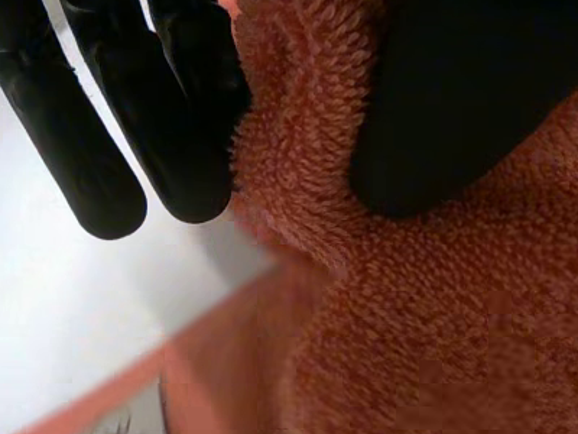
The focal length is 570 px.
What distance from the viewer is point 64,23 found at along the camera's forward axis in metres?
0.605

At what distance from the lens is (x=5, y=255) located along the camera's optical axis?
33.4cm

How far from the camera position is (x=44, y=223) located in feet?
1.104

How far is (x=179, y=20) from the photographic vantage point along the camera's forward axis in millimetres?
144

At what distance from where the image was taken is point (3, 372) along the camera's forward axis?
10.06 inches

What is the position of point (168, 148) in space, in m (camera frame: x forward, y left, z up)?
(0.133, 0.029, 0.016)

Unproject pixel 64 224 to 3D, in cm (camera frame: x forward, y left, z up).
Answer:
(32.3, 13.1, -0.5)

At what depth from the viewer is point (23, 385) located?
0.796ft

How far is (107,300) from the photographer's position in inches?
10.02

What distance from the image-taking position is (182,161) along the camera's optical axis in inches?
5.23

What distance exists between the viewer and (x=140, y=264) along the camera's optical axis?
261 mm
